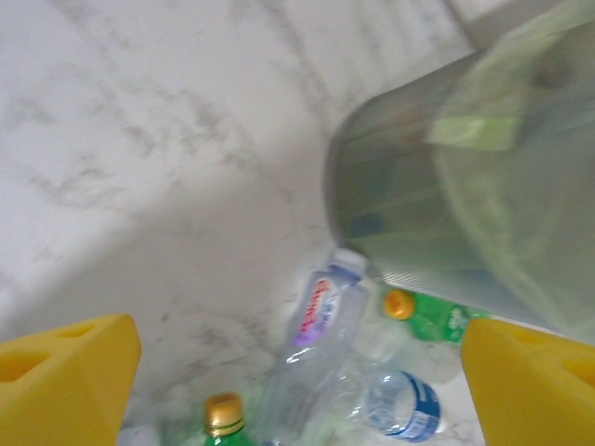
**Estimate the distance between the camera and pixel column 550, row 348.**
Somewhere near 7.3 centimeters.

**From the camera, how far is pixel column 225, row 413?**
The camera is 26.7 centimeters from pixel column 225, row 413.

**Check the photo: how much farther is pixel column 291, row 332 than pixel column 510, row 134?**
Something like 14.0 centimeters.

**What is the direct line distance between pixel column 291, row 332 and pixel column 550, row 348?**
Around 28.2 centimeters, point to point.

**How much distance separates the camera from pixel column 181, row 161?**
Roughly 28.7 centimeters from the viewpoint.

**Estimate how far from the lens pixel column 116, row 206 is.**
Its depth is about 26.1 centimeters.

